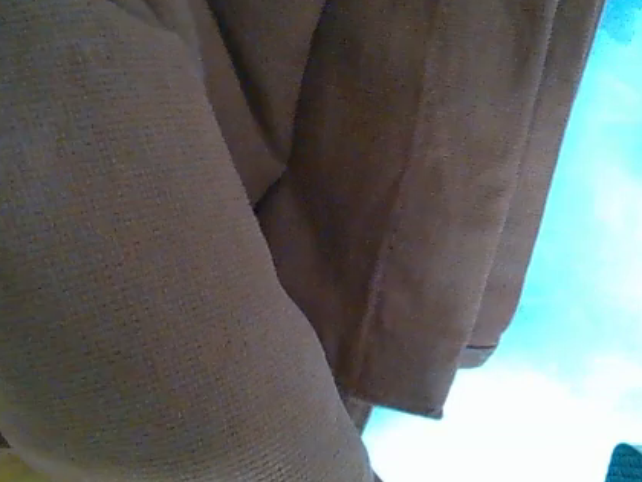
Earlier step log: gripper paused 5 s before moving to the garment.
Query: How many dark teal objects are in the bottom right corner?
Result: There is one dark teal object in that corner.
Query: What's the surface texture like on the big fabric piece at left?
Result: Fine woven ribbing
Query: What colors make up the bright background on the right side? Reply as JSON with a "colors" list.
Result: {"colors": ["light blue", "white"]}
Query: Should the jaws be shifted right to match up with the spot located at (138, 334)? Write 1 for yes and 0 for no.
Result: 0
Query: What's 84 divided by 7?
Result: 84 divided by 7 is 12.
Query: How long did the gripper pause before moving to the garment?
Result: It paused for 5 s.
